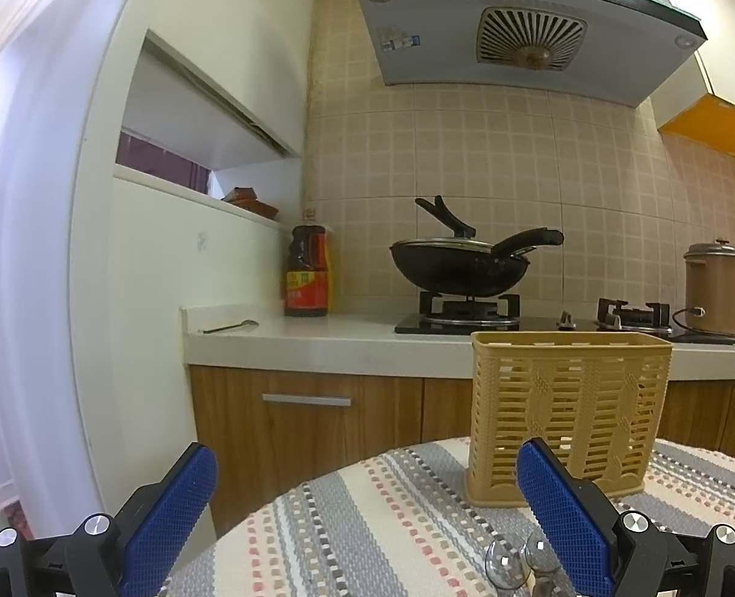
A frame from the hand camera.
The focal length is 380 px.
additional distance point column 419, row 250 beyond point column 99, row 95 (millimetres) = 410
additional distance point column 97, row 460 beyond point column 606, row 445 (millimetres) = 99
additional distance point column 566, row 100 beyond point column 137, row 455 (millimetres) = 560
